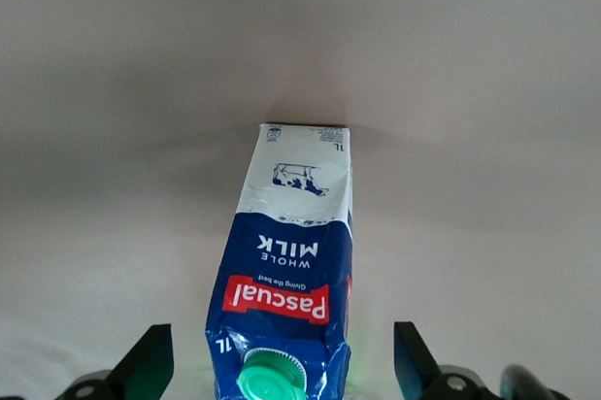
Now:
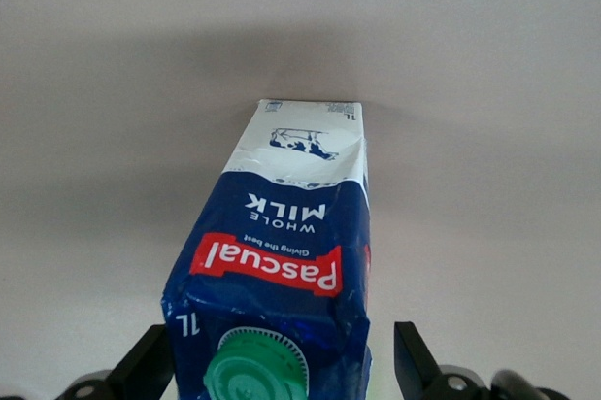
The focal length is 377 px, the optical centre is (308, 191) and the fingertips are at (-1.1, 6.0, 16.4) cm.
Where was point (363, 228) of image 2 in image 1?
[346, 261]
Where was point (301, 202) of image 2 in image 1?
[299, 239]
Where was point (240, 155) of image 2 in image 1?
[249, 195]
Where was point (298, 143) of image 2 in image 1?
[296, 180]
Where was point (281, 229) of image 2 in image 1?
[284, 266]
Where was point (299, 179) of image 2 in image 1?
[297, 216]
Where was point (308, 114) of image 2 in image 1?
[303, 144]
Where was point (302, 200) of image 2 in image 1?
[300, 237]
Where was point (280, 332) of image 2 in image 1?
[287, 352]
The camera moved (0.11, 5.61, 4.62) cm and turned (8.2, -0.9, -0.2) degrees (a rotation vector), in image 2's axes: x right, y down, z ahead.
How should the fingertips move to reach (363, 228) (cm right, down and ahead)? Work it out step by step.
Same point in image 1: (346, 261)
Lens distortion: small
Without the rotation = (346, 261) rotated by (-8.2, 0.9, 0.2) degrees = (353, 319)
Disparity in y = 319 − 228 = 91 px
Pixels from centre = 319 − 191 = 128 px
Depth = (focal length × move down − pixels from centre × move ahead) / disparity = (377 × 5.61 − 128 × 4.62) / 91 = (2114.97 − 591.36) / 91 = 1523.61 / 91 = 16.7 cm
Right of the camera = (x − centre x) × depth / focal length = (363 − 308) × 16.7 / 377 = 2.4 cm
Down from the camera = (y − centre y) × depth / focal length = (228 − 191) × 16.7 / 377 = 1.6 cm
From the fingertips = (right, down, depth) − fingertips = (2.4, 1.6, 16.7) − (-1.1, 6.0, 16.4) = (3.5, -4.4, 0.3) cm
Between the fingers? no
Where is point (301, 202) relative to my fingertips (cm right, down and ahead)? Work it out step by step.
Same point in image 1: (299, 239)
Lens distortion: small
Without the rotation = (299, 239) rotated by (-8.2, 0.9, 0.2) degrees = (304, 295)
Disparity in y = 295 − 202 = 93 px
Pixels from centre = 295 − 191 = 104 px
Depth = (focal length × move down − pixels from centre × move ahead) / disparity = (377 × 5.61 − 104 × 4.62) / 93 = (2114.97 − 480.48) / 93 = 1634.49 / 93 = 17.6 cm
Right of the camera = (x − centre x) × depth / focal length = (301 − 308) × 17.6 / 377 = -0.3 cm
Down from the camera = (y − centre y) × depth / focal length = (202 − 191) × 17.6 / 377 = 0.5 cm
From the fingertips = (right, down, depth) − fingertips = (-0.3, 0.5, 17.6) − (-1.1, 6.0, 16.4) = (0.8, -5.5, 1.2) cm
Between the fingers? no
